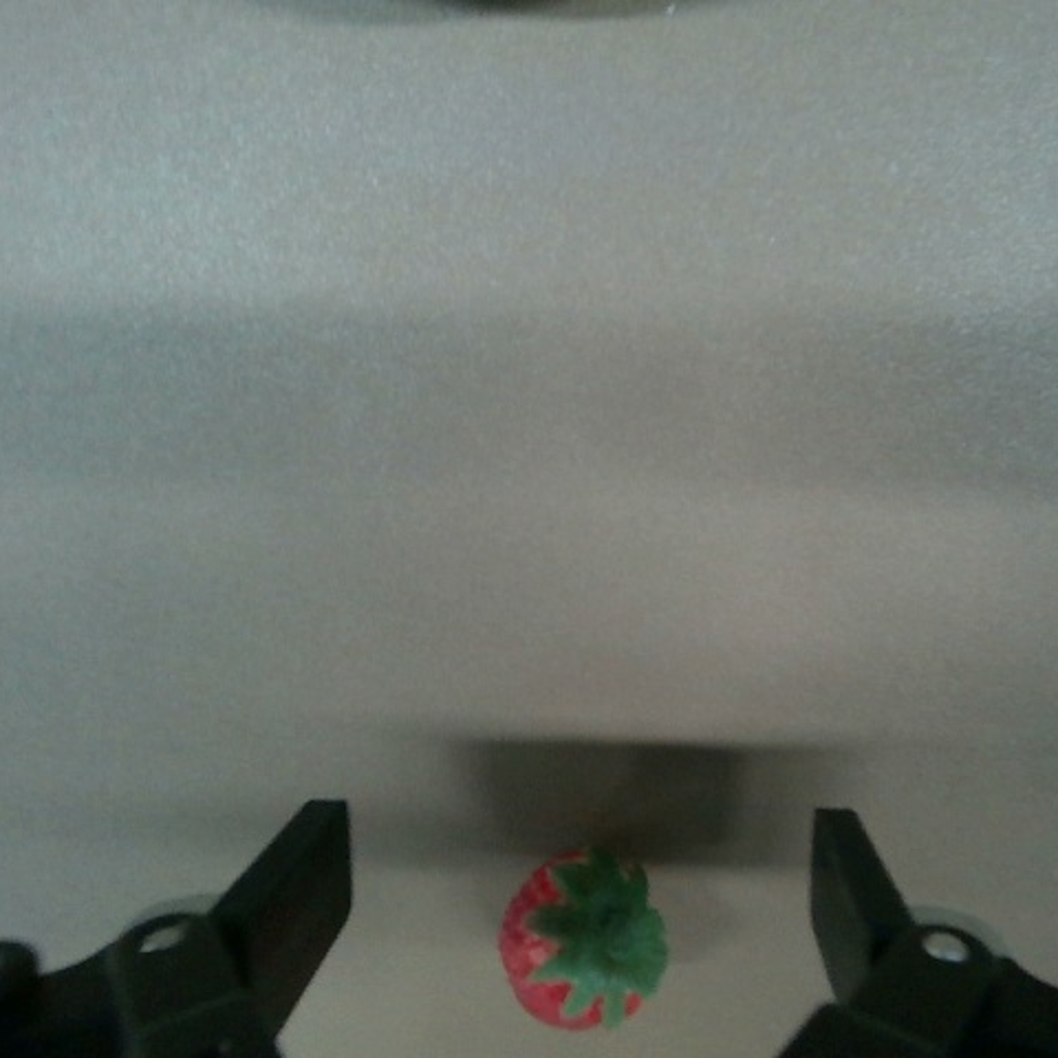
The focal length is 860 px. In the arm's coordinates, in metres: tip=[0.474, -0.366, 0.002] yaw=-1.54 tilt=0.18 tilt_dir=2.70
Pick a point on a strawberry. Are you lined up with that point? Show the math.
Strawberry: pixel (583, 944)
Going straight down, the gripper lands at: (581, 861)
Error right in the picture ≈ 0.001 m
Error up in the picture ≈ -0.010 m
Picture right, in the arm's axes = (cos(yaw), sin(yaw)) = (cos(-1.54), sin(-1.54)) = (0.031, -1.000)
Picture up, in the arm's axes = (-sin(yaw), cos(yaw)) = (1.000, 0.031)
Move = error right × picture right + error up × picture up = 0.001 × (0.031, -1.000) + (-0.010) × (1.000, 0.031) = (-0.010, -0.001) m
New position = tip + move = (0.474, -0.366) + (-0.010, -0.001) = (0.464, -0.367) m
Length of the move = √((-0.010)² + (-0.001)²) = 0.010 m
Lined up (within 0.02 m)? 0.010 < 0.02, so yes
